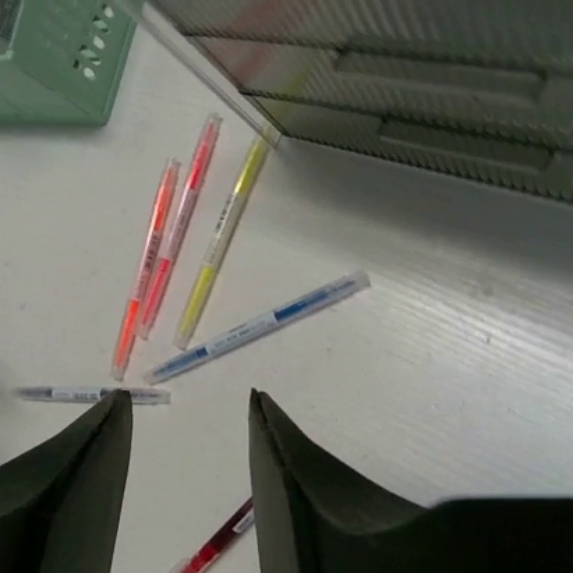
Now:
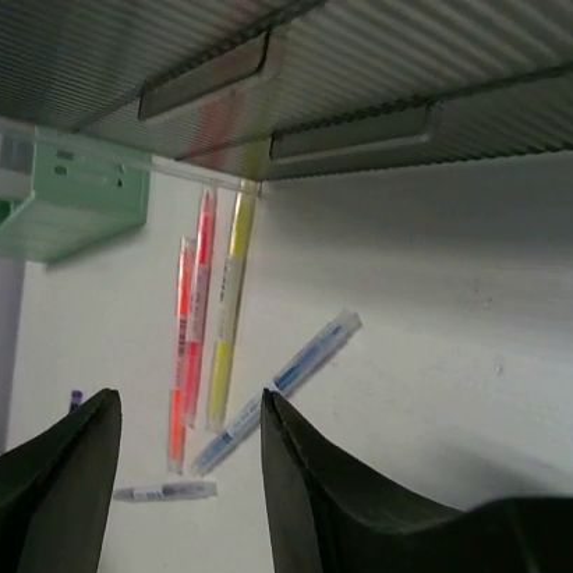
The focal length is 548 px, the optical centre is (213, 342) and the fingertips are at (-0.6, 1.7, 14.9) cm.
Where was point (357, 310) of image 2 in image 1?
[368, 272]
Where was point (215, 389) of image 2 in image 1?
[190, 309]
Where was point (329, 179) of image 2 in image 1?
[360, 158]
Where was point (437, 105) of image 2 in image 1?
[555, 155]
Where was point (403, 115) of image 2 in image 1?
[524, 150]
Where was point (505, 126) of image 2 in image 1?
out of view
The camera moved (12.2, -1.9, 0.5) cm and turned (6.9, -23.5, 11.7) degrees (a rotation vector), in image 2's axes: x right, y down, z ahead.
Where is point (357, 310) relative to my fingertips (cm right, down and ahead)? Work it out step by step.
Match in image 1: (368, 272)
Lens distortion: small
Without the rotation = (368, 272) rotated by (-6.9, 23.5, -11.7) degrees = (639, 267)
Shift in x = 639 - 357 = 282 px
Pixels from centre = 639 - 213 = 426 px
Depth = (focal length * move right - pixels from centre * move ahead) / shift = (548 * 12.2 - 426 * 0.5) / 282 = (6685.6 - 213) / 282 = 6472.6 / 282 = 23.0 cm
Right of the camera = (x - centre x) * depth / focal length = (357 - 213) * 23.0 / 548 = 6.0 cm
Down from the camera = (y - centre y) * depth / focal length = (310 - 342) * 23.0 / 548 = -1.3 cm
From the fingertips = (right, down, depth) - fingertips = (6.0, -1.3, 23.0) - (-0.6, 1.7, 14.9) = (6.6, -3.0, 8.1) cm
Would closing now pinch that exact spot? no
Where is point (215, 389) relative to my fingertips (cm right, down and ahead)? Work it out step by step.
Match in image 1: (190, 309)
Lens distortion: small
Without the rotation = (190, 309) rotated by (-6.9, 23.5, -11.7) degrees = (423, 357)
Shift in x = 423 - 215 = 208 px
Pixels from centre = 423 - 213 = 210 px
Depth = (focal length * move right - pixels from centre * move ahead) / shift = (548 * 12.2 - 210 * 0.5) / 208 = (6685.6 - 105) / 208 = 6580.6 / 208 = 31.6 cm
Right of the camera = (x - centre x) * depth / focal length = (215 - 213) * 31.6 / 548 = 0.1 cm
Down from the camera = (y - centre y) * depth / focal length = (389 - 342) * 31.6 / 548 = 2.7 cm
From the fingertips = (right, down, depth) - fingertips = (0.1, 2.7, 31.6) - (-0.6, 1.7, 14.9) = (0.7, 1.0, 16.7) cm
Would closing now pinch that exact spot? no
